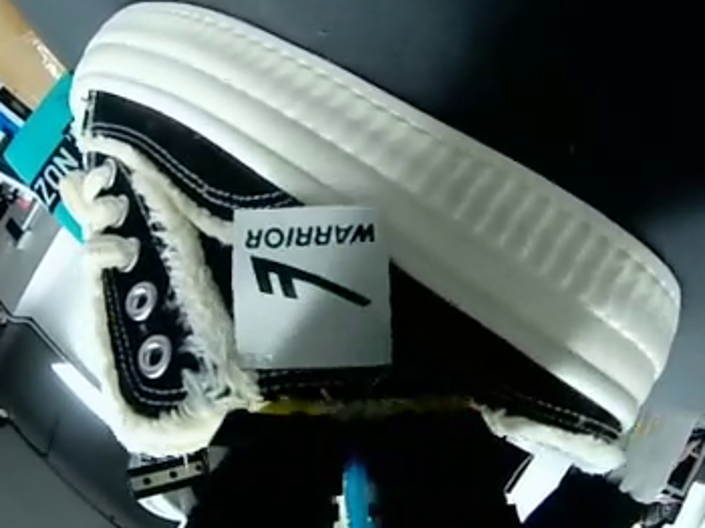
Q: Distance of the surface at x=139, y=7 from the lens?
A: 0.110 m
Q: Tell me the distance from the viewpoint to the white label at x=309, y=283.
A: 0.094 m
Q: From this vantage point, how far off is the surface at x=331, y=123?
A: 0.098 m
